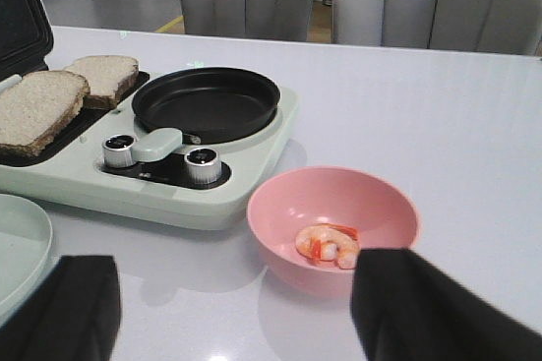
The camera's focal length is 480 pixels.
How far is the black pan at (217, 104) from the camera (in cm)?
52.3
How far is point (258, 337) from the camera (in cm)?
36.0
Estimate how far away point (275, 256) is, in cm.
34.7
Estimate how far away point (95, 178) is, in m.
0.443
